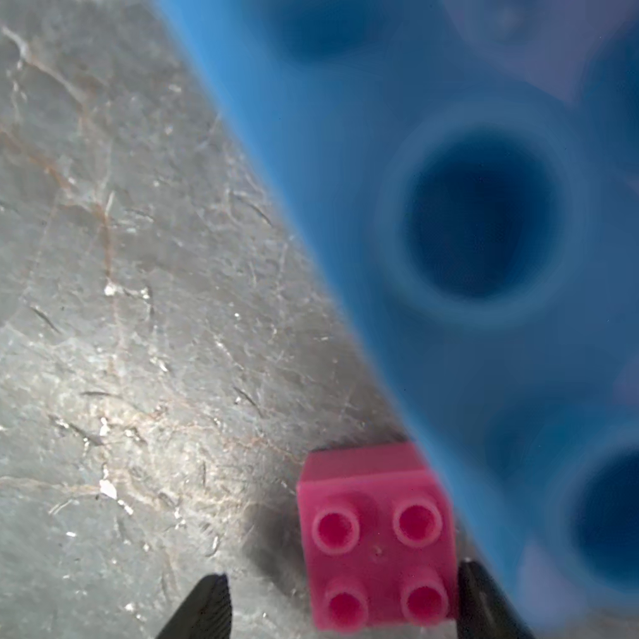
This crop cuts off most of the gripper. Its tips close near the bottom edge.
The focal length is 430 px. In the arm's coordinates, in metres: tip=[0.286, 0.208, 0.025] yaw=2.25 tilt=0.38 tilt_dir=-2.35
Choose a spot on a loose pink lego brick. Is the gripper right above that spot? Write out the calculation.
Loose pink lego brick: at (375, 535)
Spot straight below the gripper: (335, 610)
Offset right in the picture ≈ 0.009 m
Offset up in the picture ≈ 0.020 m
Picture right, in the arm's axes = (cos(yaw), sin(yaw)) = (cos(2.25), sin(2.25)) = (-0.628, 0.778)
Picture up, in the arm's axes = (-sin(yaw), cos(yaw)) = (-0.778, -0.628)
Move = offset right × picture right + offset up × picture up = 0.009 × (-0.628, 0.778) + 0.020 × (-0.778, -0.628) = (-0.021, -0.006) m
Target = tip + move = (0.286, 0.208) + (-0.021, -0.006) = (0.265, 0.202) m
Distance to move = √((-0.021)² + (-0.006)²) = 0.022 m
Lined up (within 0.02 m)? 0.022 ≥ 0.02, so no
